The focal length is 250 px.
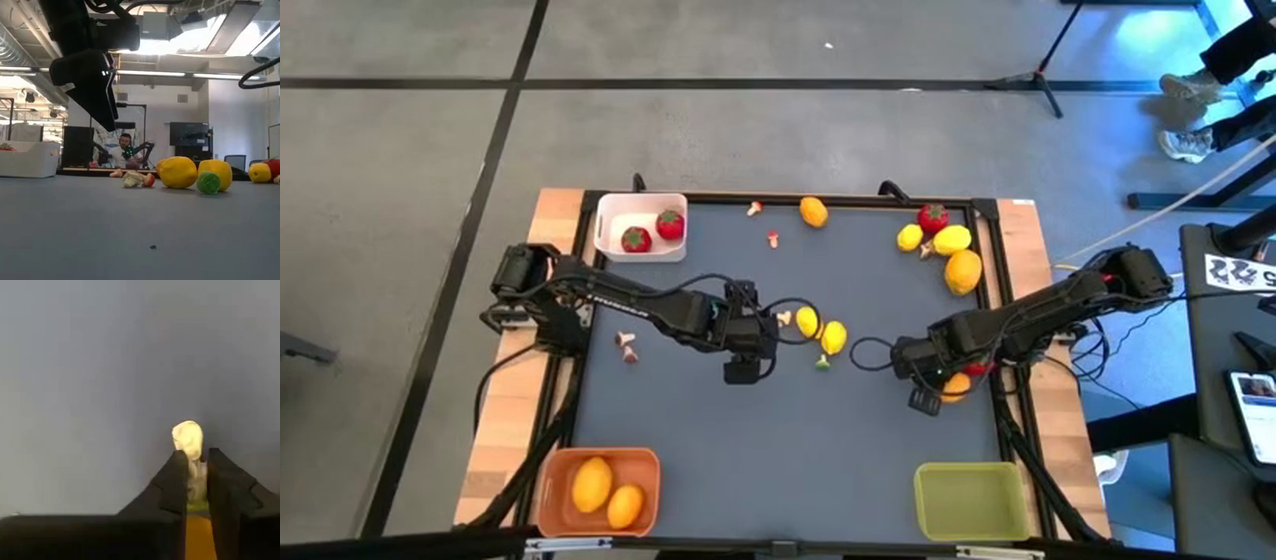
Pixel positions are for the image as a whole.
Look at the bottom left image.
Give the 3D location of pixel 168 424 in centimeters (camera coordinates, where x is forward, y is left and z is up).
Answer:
(11.2, -1.3, -0.2)

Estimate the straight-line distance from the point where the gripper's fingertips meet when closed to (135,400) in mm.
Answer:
37

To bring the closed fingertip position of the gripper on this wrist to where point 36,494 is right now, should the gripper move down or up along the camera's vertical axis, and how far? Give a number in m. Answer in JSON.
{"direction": "down", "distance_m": 0.022}

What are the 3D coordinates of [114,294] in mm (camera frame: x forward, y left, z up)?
(98, 9, 48)

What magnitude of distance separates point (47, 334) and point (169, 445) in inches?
2.77

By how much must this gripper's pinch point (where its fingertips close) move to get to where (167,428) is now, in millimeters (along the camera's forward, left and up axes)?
(5, 11, 14)

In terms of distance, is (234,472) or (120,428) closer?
(234,472)

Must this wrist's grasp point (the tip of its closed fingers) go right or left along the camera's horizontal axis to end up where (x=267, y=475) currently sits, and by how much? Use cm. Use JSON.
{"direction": "right", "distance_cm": 3.5}

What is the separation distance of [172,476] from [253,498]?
0.081 ft

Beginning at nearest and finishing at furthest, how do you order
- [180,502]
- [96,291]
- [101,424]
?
[180,502]
[96,291]
[101,424]

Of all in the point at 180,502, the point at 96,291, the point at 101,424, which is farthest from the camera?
the point at 101,424

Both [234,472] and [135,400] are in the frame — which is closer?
[234,472]

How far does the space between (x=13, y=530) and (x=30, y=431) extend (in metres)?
0.100

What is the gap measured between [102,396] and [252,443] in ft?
0.226

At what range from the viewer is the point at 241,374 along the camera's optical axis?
0.317ft

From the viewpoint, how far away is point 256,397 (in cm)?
9.8

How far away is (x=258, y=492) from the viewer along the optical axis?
6.4 centimetres

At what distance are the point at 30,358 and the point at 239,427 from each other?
96 millimetres

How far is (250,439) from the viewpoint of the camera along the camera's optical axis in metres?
0.105

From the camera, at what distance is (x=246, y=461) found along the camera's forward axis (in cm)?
10.9

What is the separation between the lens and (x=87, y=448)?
126mm

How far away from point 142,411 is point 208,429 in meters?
0.030

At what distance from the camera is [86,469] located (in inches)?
5.15

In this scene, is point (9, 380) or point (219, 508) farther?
point (9, 380)

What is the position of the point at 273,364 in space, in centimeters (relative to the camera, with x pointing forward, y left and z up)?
(9.2, -5.1, 2.2)

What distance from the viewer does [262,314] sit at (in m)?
0.088

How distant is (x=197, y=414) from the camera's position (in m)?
0.107
